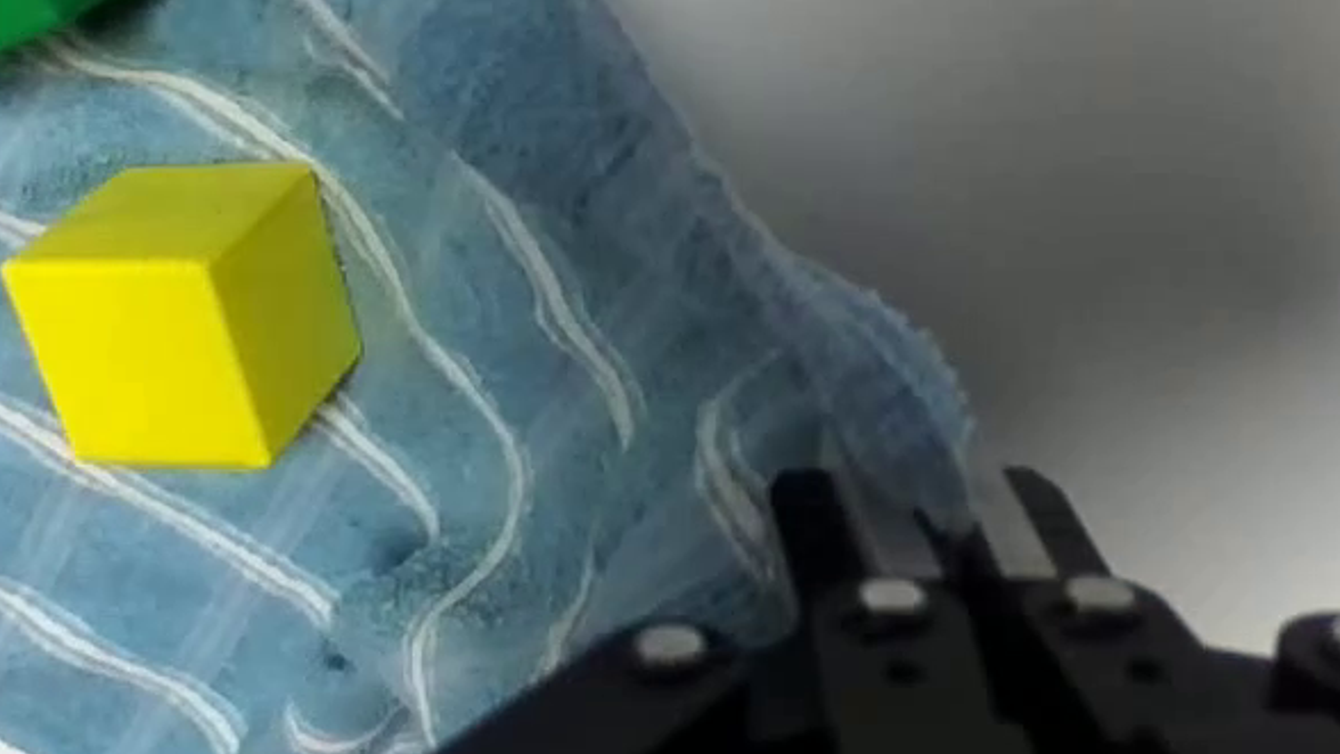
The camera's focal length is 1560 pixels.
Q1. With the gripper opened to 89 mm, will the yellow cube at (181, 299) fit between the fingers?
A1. yes

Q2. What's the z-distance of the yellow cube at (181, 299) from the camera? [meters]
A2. Around 0.311 m.

